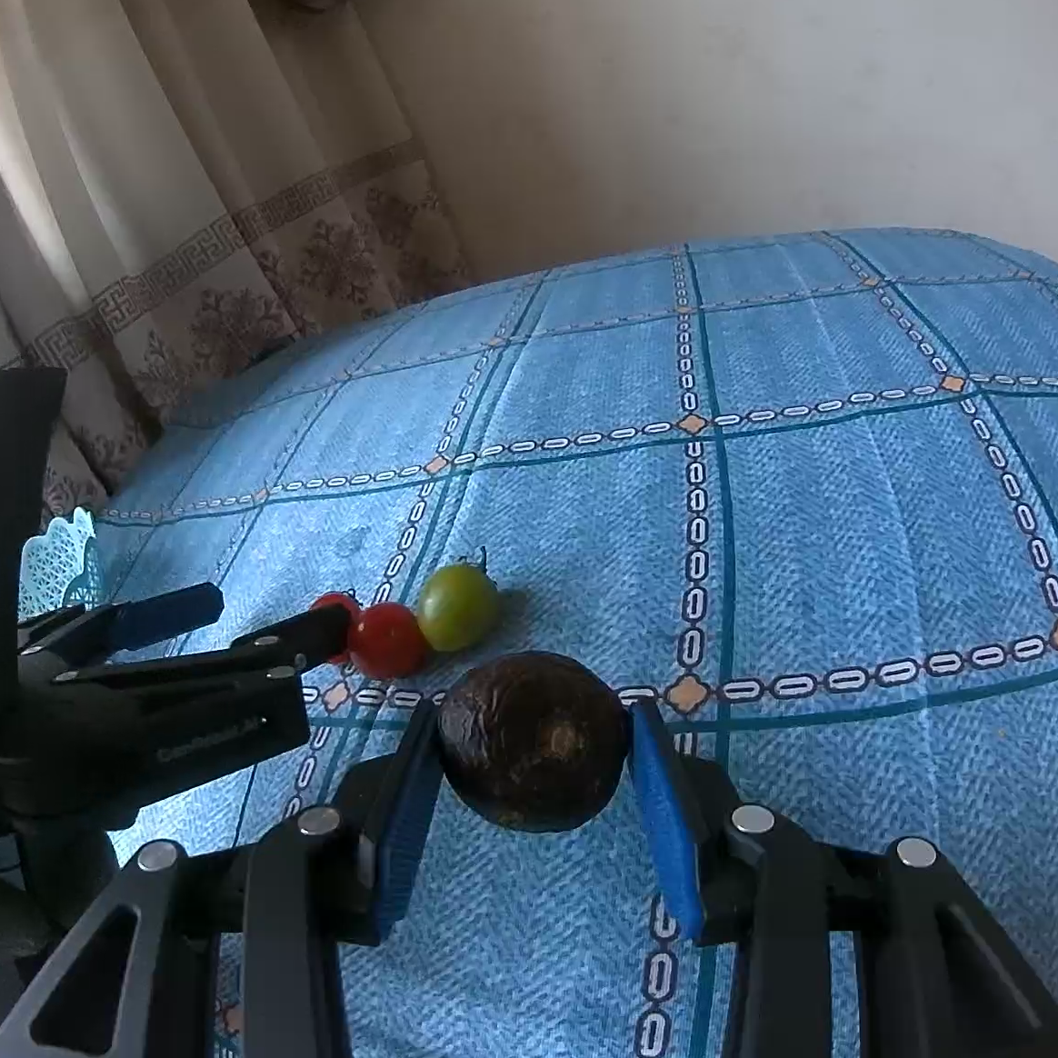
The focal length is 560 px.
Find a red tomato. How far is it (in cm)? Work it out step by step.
Pixel: (386, 642)
Edges: (377, 603), (395, 677)
Size in the image = √((395 − 377)² + (677 − 603)²) = 76 px
True size ≈ 2.6 cm
Distance from the camera = focal length × true size / size in the image = 560 × 2.6 / 76 = 19.2 cm
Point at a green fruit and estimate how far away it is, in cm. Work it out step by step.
Pixel: (457, 608)
Edges: (420, 626), (494, 586)
Size in the image = √((494 − 420)² + (626 − 586)²) = 84 px
True size ≈ 2.8 cm
Distance from the camera = focal length × true size / size in the image = 560 × 2.8 / 84 = 18.7 cm
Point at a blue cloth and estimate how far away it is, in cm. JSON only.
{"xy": [916, 543], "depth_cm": 15.5}
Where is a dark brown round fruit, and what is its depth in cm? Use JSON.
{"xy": [533, 732], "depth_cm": 10.5}
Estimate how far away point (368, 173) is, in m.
0.822
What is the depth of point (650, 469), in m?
0.224
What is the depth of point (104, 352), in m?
0.397
